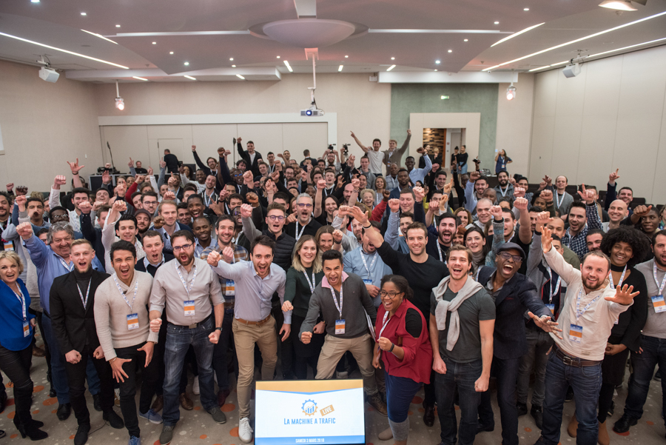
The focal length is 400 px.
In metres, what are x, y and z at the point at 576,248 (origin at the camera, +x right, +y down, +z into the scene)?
(2.53, 0.27, 4.09)

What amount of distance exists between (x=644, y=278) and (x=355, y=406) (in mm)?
2385

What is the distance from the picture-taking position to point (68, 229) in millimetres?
3426

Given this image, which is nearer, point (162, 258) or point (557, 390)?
point (557, 390)

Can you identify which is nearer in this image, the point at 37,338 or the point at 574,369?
the point at 574,369

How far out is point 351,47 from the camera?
26.7 ft

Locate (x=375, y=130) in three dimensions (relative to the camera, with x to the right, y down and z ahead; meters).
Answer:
(1.49, -3.22, 13.84)

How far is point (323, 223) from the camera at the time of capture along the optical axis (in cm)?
502

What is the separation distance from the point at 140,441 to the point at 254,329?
1.26 meters

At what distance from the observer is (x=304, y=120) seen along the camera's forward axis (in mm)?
13695

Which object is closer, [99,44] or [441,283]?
[441,283]

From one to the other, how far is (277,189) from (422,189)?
8.24ft

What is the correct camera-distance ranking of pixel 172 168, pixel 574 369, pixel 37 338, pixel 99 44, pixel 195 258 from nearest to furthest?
pixel 574 369 < pixel 195 258 < pixel 37 338 < pixel 99 44 < pixel 172 168

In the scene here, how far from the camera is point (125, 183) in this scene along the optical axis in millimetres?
5934

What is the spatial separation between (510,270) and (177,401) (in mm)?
2823

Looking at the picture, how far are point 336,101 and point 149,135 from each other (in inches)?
262

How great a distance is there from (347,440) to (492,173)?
13160mm

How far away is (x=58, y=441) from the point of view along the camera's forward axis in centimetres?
321

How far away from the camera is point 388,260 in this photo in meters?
3.26

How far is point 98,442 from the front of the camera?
319 cm

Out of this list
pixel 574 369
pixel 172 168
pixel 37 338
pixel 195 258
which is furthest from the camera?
pixel 172 168

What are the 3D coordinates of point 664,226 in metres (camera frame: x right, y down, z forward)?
(3.86, 0.05, 4.61)

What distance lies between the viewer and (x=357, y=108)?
13680 mm
